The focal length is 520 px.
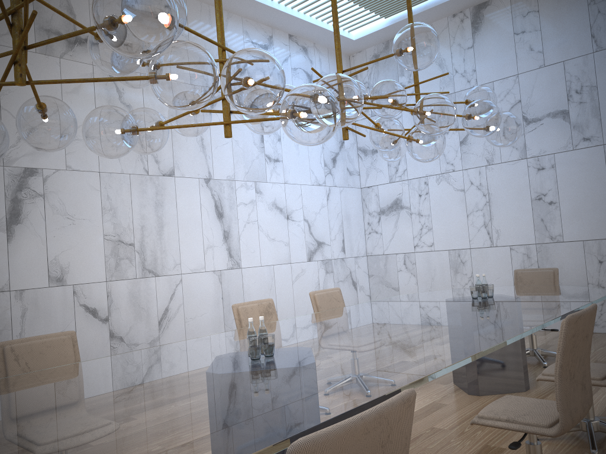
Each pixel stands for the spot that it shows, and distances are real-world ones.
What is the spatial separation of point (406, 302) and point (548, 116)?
13.7ft

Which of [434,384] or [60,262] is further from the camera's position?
[60,262]

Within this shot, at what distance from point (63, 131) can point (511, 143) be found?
3187 millimetres

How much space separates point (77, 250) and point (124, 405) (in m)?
4.05

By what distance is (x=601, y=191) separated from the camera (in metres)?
6.99

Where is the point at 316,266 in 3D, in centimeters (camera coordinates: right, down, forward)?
(22, 65, 856)

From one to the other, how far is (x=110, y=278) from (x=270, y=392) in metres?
4.38

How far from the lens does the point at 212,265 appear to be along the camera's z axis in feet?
23.0

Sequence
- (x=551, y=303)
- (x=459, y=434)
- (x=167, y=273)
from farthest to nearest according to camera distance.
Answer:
(x=167, y=273) > (x=551, y=303) > (x=459, y=434)

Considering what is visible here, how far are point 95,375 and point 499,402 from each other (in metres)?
2.20

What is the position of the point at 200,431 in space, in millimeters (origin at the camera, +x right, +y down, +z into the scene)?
(-330, 661, 1696)

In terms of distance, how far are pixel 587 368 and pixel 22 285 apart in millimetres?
5007

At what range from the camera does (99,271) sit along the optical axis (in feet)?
19.3

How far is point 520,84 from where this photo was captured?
302 inches

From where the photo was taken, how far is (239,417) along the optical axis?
1.81 m

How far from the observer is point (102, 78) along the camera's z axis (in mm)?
2145

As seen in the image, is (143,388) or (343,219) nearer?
(143,388)

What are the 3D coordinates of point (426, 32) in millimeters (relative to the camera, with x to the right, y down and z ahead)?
(726, -1142, 3072)

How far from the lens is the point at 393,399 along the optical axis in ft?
4.35

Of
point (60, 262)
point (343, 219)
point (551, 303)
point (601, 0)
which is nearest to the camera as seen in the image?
point (551, 303)

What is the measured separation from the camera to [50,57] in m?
5.71

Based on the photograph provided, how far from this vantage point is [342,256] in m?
9.09

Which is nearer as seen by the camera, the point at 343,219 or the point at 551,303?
the point at 551,303
